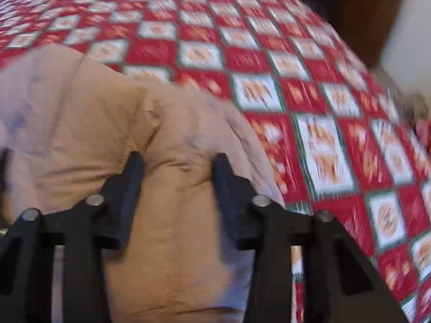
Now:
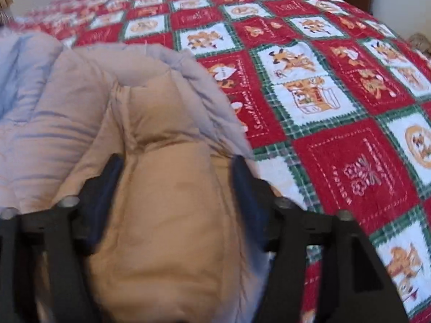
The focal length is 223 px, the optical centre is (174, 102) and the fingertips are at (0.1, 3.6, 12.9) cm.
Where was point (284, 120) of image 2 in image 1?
[309, 186]
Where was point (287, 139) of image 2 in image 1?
[309, 201]
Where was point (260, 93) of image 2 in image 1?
[296, 159]
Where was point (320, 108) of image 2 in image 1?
[332, 181]
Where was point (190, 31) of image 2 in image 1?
[244, 78]
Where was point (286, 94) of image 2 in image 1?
[313, 165]
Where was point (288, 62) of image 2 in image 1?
[318, 135]
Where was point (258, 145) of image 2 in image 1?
[292, 202]
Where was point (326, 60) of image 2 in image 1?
[343, 138]
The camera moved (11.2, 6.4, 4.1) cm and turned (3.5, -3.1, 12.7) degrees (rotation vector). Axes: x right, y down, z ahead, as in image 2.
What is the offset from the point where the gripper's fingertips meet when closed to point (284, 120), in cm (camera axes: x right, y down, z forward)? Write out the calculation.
Match in image 1: (309, 186)
Lens distortion: too large to triangulate
Estimated depth ≈ 17.8 cm
Right of the camera ≈ 9.7 cm
Down from the camera ≈ 1.5 cm
From the fingertips = (right, down, depth) − fingertips = (9.7, 1.5, 17.8) − (0.1, 3.6, 12.9) = (9.6, -2.1, 4.9) cm
If I closed now, would that point be between the fingertips? no
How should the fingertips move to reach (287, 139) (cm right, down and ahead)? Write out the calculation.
Match in image 1: (309, 201)
Lens distortion: too large to triangulate
Estimated depth ≈ 16.4 cm
Right of the camera ≈ 9.3 cm
Down from the camera ≈ 3.0 cm
From the fingertips = (right, down, depth) − fingertips = (9.3, 3.0, 16.4) − (0.1, 3.6, 12.9) = (9.2, -0.6, 3.5) cm
If I closed now, would that point be between the fingertips? no
